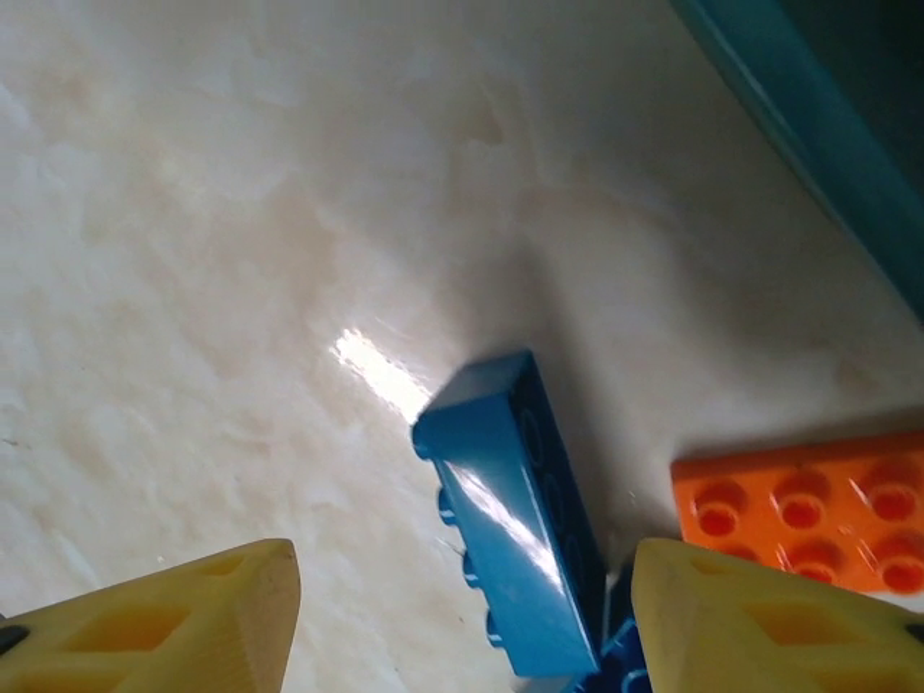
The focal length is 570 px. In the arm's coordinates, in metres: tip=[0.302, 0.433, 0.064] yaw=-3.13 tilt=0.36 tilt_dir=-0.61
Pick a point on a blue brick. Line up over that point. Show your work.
Blue brick: pixel (511, 527)
Spot straight below the gripper: (495, 507)
Error right in the image ≈ 0.003 m
Error up in the image ≈ -0.005 m
Image right, in the arm's axes = (cos(yaw), sin(yaw)) = (cos(-3.13), sin(-3.13)) = (-1.000, -0.012)
Image up, in the arm's axes = (-sin(yaw), cos(yaw)) = (0.012, -1.000)
Move = error right * image right + error up * image up = 0.003 * (-1.000, -0.012) + (-0.005) * (0.012, -1.000) = (-0.003, 0.005) m
New position = tip + move = (0.302, 0.433) + (-0.003, 0.005) = (0.299, 0.438) m
Distance to move = sqrt((-0.003)^2 + 0.005^2) = 0.006 m
Lined up to begin with (within 0.02 m)? 0.006 < 0.02, so yes
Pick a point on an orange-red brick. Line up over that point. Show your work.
Orange-red brick: pixel (802, 514)
Spot straight below the gripper: (495, 507)
Error right in the image ≈ 0.060 m
Error up in the image ≈ -0.005 m
Image right, in the arm's axes = (cos(yaw), sin(yaw)) = (cos(-3.13), sin(-3.13)) = (-1.000, -0.012)
Image up, in the arm's axes = (-sin(yaw), cos(yaw)) = (0.012, -1.000)
Move = error right * image right + error up * image up = 0.060 * (-1.000, -0.012) + (-0.005) * (0.012, -1.000) = (-0.060, 0.004) m
New position = tip + move = (0.302, 0.433) + (-0.060, 0.004) = (0.242, 0.437) m
Distance to move = sqrt((-0.060)^2 + 0.004^2) = 0.060 m
Lined up to begin with (within 0.02 m)? 0.060 >= 0.02, so no
